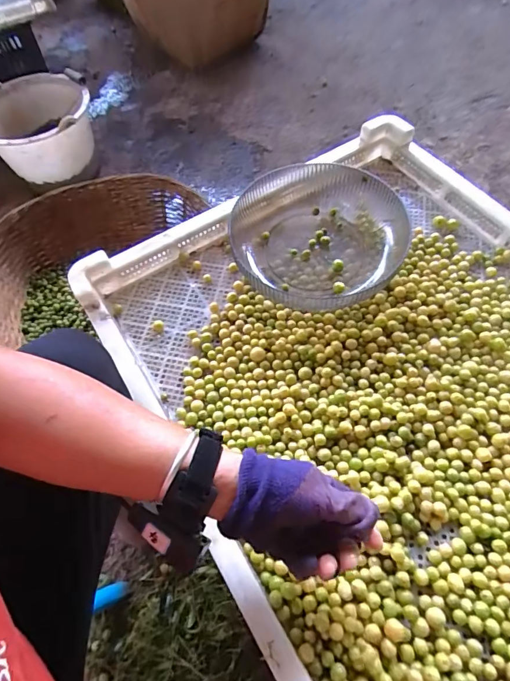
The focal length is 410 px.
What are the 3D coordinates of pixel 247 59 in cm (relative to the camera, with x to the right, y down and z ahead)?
(-2.4, -93.9, 135.9)

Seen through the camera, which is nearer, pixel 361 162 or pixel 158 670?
pixel 158 670

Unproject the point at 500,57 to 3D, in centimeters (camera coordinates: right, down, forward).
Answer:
(80.6, -92.9, 135.0)

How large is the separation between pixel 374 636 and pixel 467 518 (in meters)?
0.153

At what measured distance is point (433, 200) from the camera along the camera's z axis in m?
0.675

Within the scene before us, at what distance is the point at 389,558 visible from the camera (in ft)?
1.394

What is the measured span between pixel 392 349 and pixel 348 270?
13.8 centimetres

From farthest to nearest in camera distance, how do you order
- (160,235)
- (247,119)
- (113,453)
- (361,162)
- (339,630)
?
(247,119) > (361,162) > (160,235) > (339,630) > (113,453)

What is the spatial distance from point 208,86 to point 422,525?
4.565 feet

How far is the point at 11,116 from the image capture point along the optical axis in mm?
1165

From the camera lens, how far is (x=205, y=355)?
1.785 feet

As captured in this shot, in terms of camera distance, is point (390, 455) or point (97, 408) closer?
point (97, 408)

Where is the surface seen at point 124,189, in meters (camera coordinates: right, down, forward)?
(-0.315, -0.363, 0.972)

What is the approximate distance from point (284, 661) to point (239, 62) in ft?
5.090

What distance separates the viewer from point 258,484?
32.4 centimetres

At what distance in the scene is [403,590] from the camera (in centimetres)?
40.7

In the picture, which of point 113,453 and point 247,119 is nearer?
point 113,453

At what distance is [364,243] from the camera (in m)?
0.622

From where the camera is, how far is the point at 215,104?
1.367 m

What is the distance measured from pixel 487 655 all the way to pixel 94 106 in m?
1.659

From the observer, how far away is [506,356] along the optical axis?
52.7 cm

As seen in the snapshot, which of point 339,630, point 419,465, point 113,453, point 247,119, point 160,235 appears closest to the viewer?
point 113,453

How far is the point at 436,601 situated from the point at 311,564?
6.34 inches
